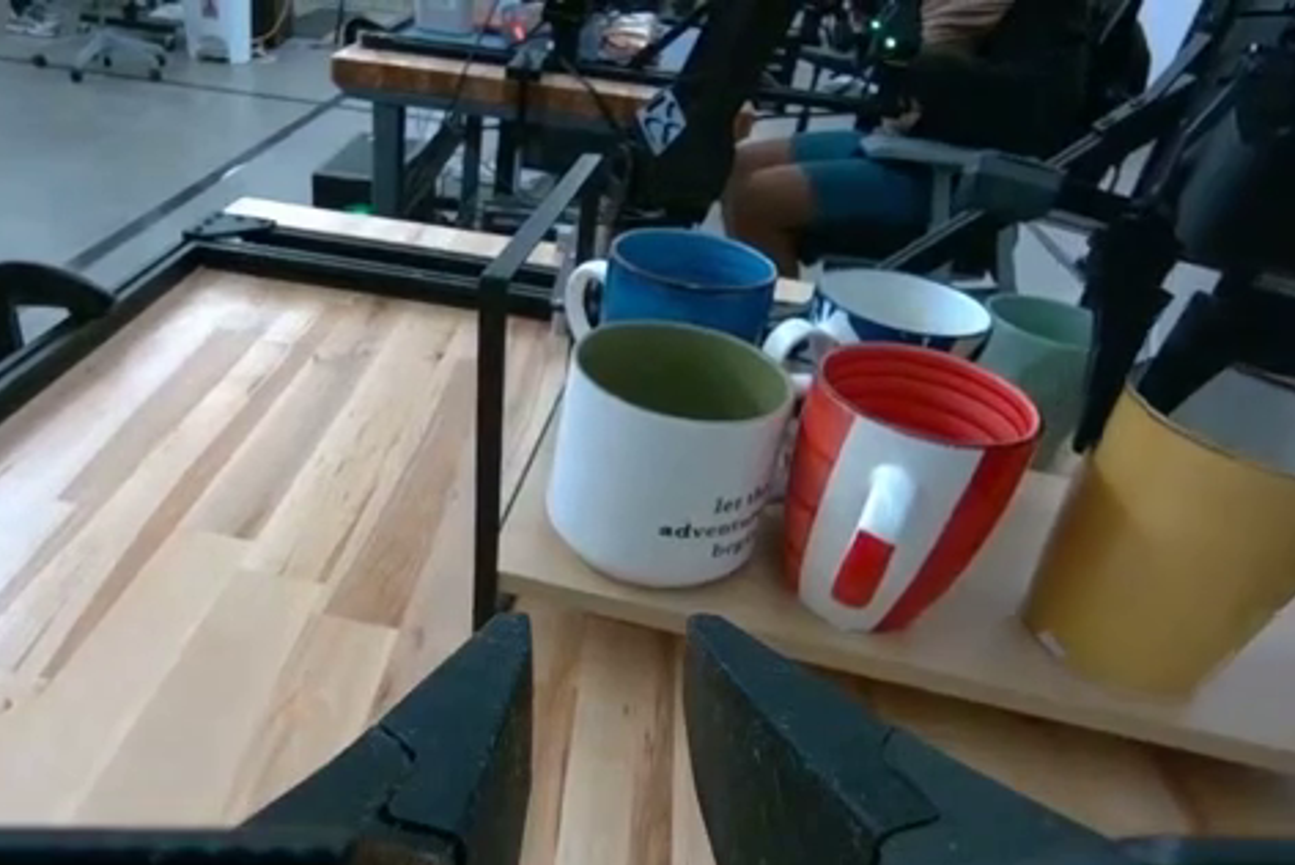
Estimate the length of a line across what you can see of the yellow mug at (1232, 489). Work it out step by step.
Real span ≈ 13.5 cm
Opposite edges: (1127, 685), (1290, 383)
Apparent span = √((1290 - 1127)² + (685 - 383)²) = 343 px
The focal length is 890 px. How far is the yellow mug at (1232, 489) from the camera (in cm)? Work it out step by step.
Distance = focal length × real span / apparent span = 890 × 13.5 / 343 = 35.0 cm
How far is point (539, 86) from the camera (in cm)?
162.0
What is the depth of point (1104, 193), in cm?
33.0
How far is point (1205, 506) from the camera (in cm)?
32.5
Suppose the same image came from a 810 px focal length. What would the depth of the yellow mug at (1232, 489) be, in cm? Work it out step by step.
Distance = focal length × real span / apparent span = 810 × 13.5 / 343 = 31.9 cm
